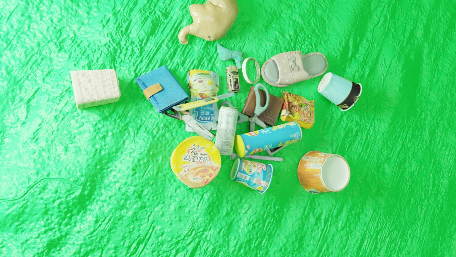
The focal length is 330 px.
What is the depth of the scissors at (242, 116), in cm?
103.8
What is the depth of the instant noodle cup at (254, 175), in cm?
101.3
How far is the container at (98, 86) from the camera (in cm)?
87.3
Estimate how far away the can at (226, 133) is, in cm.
99.5
